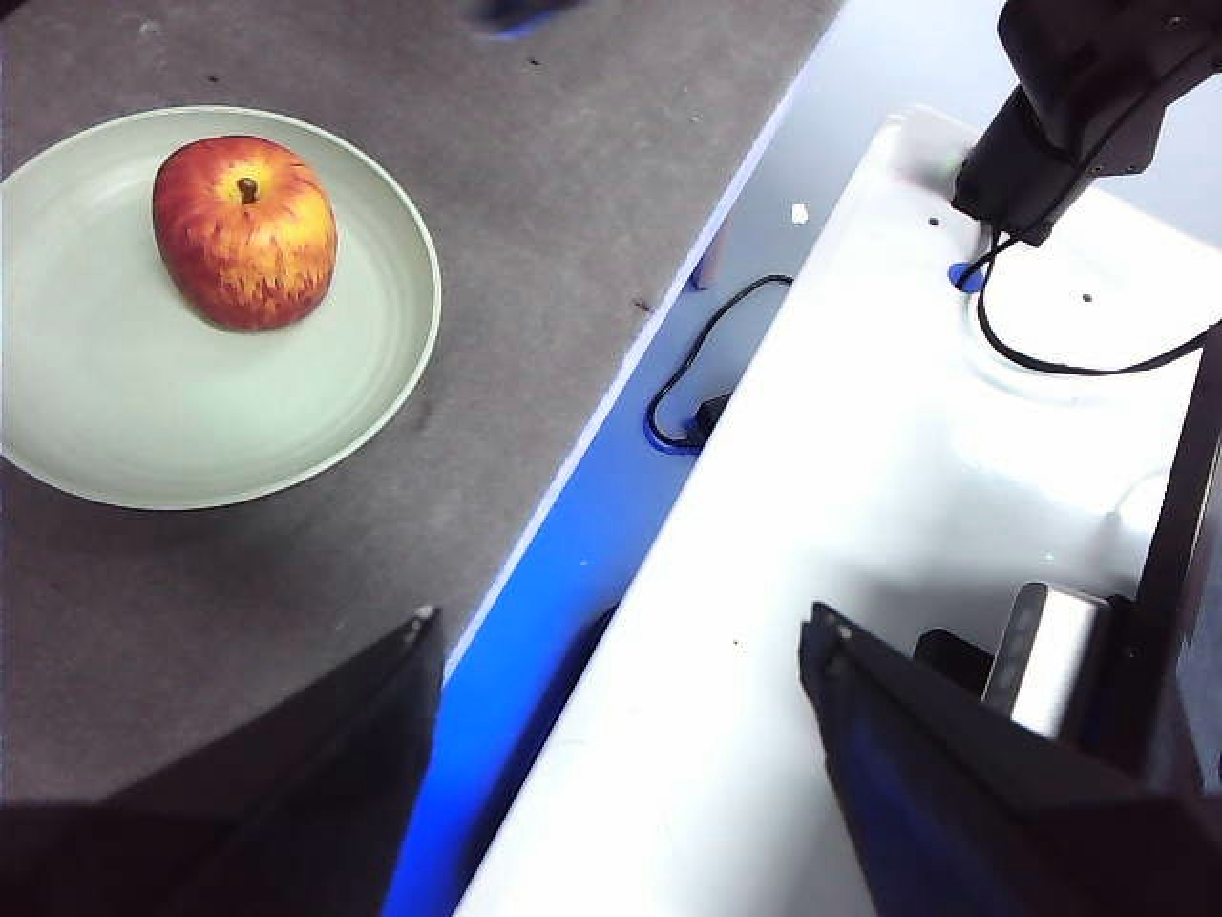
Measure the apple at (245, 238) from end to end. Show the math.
Actual span ≈ 7.9 cm
Opposite edges: (236, 134), (254, 330)
Span in the image = √((254 - 236)² + (330 - 134)²) = 197 px
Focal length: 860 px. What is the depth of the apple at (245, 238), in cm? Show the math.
Distance = focal length · actual span / span in the image = 860 · 7.9 / 197 = 34.5 cm
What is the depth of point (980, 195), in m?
0.456
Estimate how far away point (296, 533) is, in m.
0.359
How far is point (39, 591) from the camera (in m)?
0.335
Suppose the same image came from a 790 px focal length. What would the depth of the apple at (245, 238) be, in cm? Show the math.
Distance = focal length · actual span / span in the image = 790 · 7.9 / 197 = 31.7 cm
